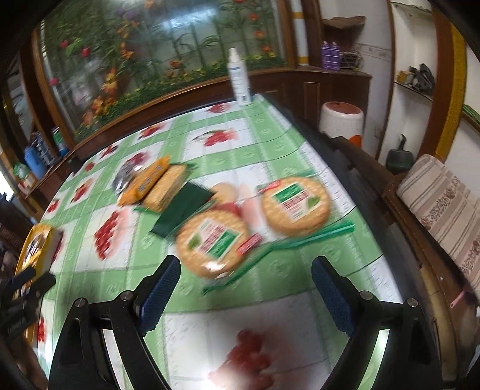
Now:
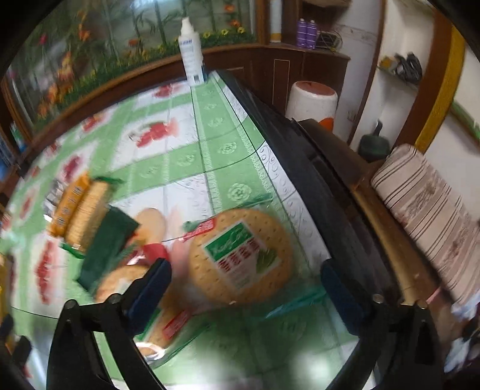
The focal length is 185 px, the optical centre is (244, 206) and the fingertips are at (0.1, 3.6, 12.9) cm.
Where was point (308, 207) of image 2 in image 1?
[337, 175]
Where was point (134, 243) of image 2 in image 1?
[211, 203]
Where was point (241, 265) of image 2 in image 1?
[297, 204]
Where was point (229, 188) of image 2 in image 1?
[282, 170]
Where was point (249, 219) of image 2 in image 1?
[301, 181]
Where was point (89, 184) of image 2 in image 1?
[168, 165]
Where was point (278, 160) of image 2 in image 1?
[315, 151]
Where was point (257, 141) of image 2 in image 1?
[299, 141]
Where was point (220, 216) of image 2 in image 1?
[281, 180]
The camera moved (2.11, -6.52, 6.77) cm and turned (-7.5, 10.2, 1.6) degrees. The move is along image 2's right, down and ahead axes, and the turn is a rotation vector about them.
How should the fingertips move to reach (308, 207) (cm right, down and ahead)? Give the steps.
In image 1: (337, 175)
Lens distortion: noticeable, but triangulation still works here
Corrected for the turn = (337, 175) rotated by (7.5, -10.2, -1.6) degrees = (300, 150)
Parallax in y = 150 - 207 = -57 px
Pixels from centre = 150 - 206 = -56 px
Depth = (focal length × move down - pixels from centre × move ahead) / parallax = (185 × (-6.52) - (-56) × 6.77) / (-57) = (-1206.2 - (-379.12)) / (-57) = -827.08 / (-57) = 14.5 cm
Right of the camera = (x - centre x) × depth / focal length = (308 - 244) × 14.5 / 185 = 5.0 cm
Down from the camera = (y - centre y) × depth / focal length = (207 - 206) × 14.5 / 185 = 0.1 cm
Offset = (right, down, depth) - fingertips = (5.0, 0.1, 14.5) - (0.1, 3.6, 12.9) = (4.9, -3.5, 1.6) cm
If I closed now, would that point be between the fingertips? no
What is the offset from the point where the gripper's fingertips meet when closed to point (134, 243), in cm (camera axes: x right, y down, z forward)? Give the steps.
In image 1: (211, 203)
Lens distortion: too large to triangulate
Depth ≈ 14.7 cm
Right of the camera ≈ -10.2 cm
Down from the camera ≈ 3.4 cm
Offset = (right, down, depth) - fingertips = (-10.2, 3.4, 14.7) - (0.1, 3.6, 12.9) = (-10.3, -0.2, 1.8) cm
If I closed now, would that point be between the fingertips? no
